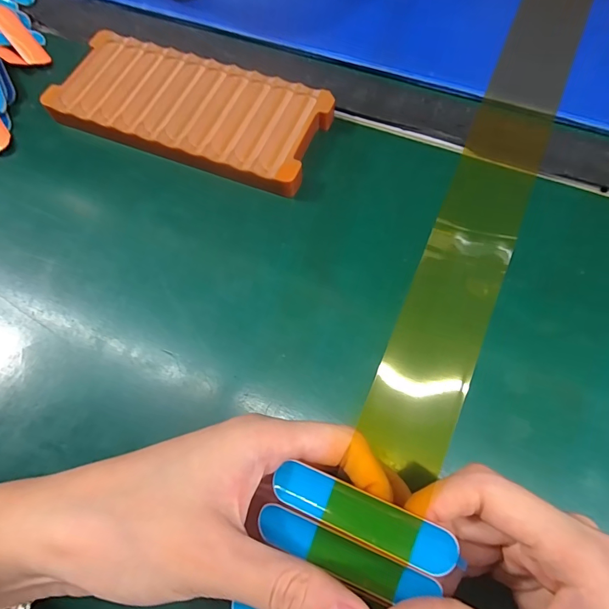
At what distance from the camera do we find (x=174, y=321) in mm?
208

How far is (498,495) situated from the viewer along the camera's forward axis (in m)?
0.12

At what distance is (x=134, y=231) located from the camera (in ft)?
0.76

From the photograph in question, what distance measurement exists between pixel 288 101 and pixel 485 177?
0.13 meters

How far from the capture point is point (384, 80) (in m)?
0.27

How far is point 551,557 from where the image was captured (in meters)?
0.12

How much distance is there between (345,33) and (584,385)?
277 millimetres

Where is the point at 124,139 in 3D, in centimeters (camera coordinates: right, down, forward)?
(-11.1, -10.2, 24.6)

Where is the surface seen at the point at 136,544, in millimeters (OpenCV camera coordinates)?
(-47, 67, 111)

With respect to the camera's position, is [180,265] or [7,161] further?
[7,161]

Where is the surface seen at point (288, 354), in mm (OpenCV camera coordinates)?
(-8, 25, 202)

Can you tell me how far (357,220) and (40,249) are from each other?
184mm

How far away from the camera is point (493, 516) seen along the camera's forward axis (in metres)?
0.12

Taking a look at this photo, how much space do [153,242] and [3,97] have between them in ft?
0.53

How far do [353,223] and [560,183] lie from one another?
12.5cm

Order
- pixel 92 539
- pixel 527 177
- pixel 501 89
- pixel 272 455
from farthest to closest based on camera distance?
pixel 501 89 > pixel 527 177 > pixel 272 455 > pixel 92 539

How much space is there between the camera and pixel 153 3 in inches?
12.05

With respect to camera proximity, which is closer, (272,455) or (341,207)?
(272,455)

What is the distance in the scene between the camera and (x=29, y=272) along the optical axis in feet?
0.73

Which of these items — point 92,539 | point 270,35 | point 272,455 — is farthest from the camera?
point 270,35

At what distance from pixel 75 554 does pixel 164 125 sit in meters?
0.23

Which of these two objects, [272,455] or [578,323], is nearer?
[272,455]

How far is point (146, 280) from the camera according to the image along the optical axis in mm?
219
